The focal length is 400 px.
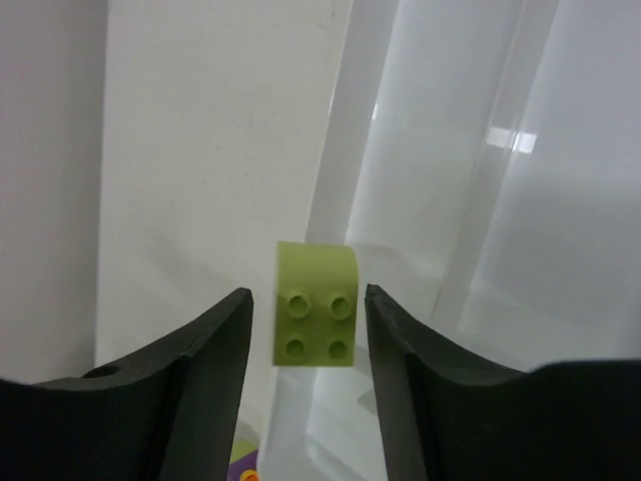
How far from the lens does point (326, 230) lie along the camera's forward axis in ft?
0.718

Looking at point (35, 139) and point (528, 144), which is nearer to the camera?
point (528, 144)

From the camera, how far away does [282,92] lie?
0.272 m

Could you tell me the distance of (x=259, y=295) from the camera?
0.303 m

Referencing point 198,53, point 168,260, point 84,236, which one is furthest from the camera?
point 84,236

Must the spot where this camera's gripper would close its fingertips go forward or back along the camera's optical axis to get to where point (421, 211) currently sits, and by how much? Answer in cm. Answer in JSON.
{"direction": "forward", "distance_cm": 5.5}

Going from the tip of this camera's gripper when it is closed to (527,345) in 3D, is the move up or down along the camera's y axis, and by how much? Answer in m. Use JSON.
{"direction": "down", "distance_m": 0.026}

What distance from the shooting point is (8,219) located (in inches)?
19.92

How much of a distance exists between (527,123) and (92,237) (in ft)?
1.982

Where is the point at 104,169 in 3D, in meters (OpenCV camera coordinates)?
(-0.278, -0.094, 0.501)

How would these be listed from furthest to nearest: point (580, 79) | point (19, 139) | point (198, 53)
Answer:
point (19, 139) > point (198, 53) > point (580, 79)

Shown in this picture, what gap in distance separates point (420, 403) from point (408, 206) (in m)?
0.154

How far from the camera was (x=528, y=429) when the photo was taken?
37 mm

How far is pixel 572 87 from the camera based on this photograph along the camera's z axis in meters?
0.156

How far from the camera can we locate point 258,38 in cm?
28.6

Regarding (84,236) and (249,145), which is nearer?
(249,145)

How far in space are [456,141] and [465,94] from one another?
22 millimetres

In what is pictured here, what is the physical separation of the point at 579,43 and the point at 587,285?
95 millimetres

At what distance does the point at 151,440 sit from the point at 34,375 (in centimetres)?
68.1

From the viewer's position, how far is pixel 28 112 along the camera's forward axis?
490 millimetres

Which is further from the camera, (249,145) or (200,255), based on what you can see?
(200,255)

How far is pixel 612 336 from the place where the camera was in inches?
5.97

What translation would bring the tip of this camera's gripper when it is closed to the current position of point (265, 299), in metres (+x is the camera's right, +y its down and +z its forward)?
(-0.037, 0.023, 0.149)

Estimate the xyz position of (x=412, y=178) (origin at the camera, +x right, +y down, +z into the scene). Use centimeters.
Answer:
(4.7, -3.4, 20.6)

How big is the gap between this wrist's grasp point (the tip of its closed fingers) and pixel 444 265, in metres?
0.082

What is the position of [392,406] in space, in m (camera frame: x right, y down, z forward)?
(0.016, 0.038, 0.092)

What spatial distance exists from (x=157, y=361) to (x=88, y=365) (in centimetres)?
68.4
